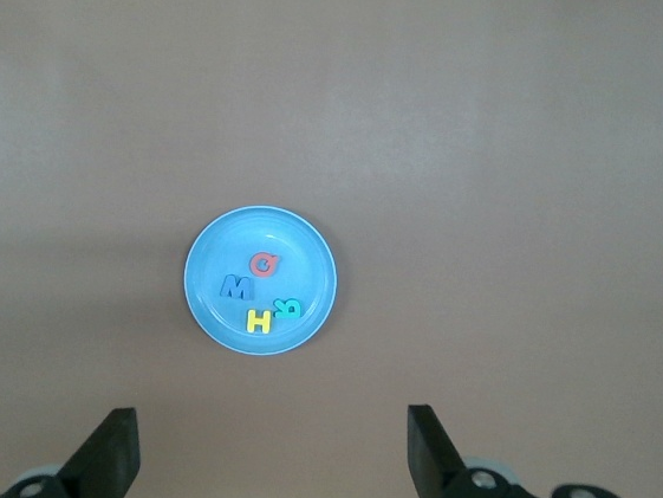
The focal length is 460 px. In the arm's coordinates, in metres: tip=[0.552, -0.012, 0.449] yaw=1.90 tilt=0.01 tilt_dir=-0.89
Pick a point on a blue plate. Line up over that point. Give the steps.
Blue plate: pixel (307, 256)
Spot straight below the gripper: (297, 250)
Gap right in the image ≈ 0.013 m
Gap up in the image ≈ -0.008 m
Image right, in the arm's axes = (cos(yaw), sin(yaw)) = (cos(1.90), sin(1.90)) = (-0.323, 0.946)
Image up, in the arm's axes = (-sin(yaw), cos(yaw)) = (-0.946, -0.323)
Move = gap right × image right + gap up × image up = 0.013 × (-0.323, 0.946) + (-0.008) × (-0.946, -0.323) = (0.003, 0.015) m
Goal = tip + move = (0.552, -0.012) + (0.003, 0.015) = (0.555, 0.003) m
Length of the move = √(0.003² + 0.015²) = 0.015 m
Already lined up (within 0.02 m)? 0.015 < 0.02, so yes
